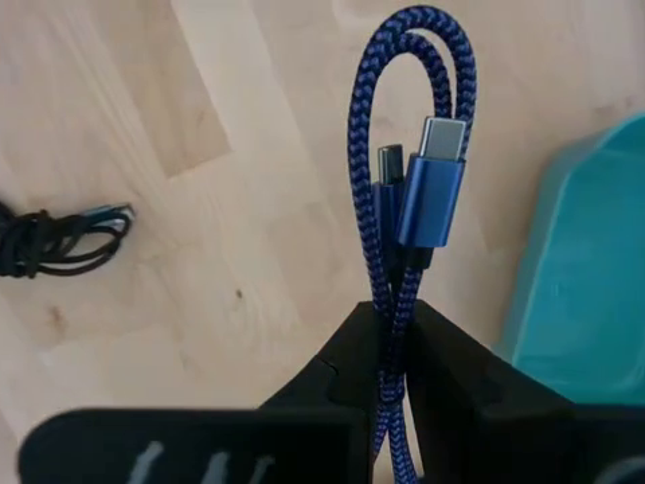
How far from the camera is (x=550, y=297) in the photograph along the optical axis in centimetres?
30.4

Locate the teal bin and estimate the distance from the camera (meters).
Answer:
(622, 256), 0.298 meters

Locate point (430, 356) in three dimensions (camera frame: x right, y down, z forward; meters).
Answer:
(0.019, 0.020, 0.074)

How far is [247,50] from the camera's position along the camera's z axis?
27.5 centimetres

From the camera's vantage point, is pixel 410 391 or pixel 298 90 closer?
pixel 410 391

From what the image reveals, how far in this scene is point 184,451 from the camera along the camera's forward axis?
0.036m

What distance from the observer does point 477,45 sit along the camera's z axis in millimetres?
273

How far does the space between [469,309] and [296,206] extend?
144 millimetres

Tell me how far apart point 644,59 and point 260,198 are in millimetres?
268

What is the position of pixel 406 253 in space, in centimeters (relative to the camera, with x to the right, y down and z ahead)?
(1.7, 0.2, 8.8)

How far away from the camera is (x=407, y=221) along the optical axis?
0.084 meters

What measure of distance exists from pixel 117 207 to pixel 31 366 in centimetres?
13.7

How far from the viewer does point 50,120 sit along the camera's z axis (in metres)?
0.284

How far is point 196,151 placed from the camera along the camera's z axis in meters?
0.288

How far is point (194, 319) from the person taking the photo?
1.019 feet

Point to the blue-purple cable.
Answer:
(433,202)

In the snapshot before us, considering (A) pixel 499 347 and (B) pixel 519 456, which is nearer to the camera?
(B) pixel 519 456

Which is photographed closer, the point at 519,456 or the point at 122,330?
the point at 519,456
